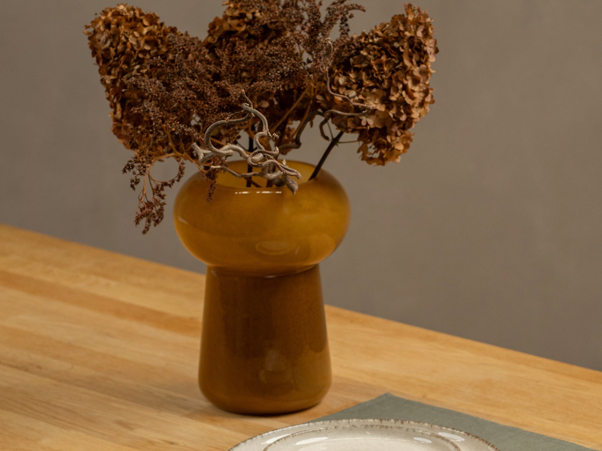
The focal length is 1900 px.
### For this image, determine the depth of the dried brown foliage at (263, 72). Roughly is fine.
About 2.0 metres.

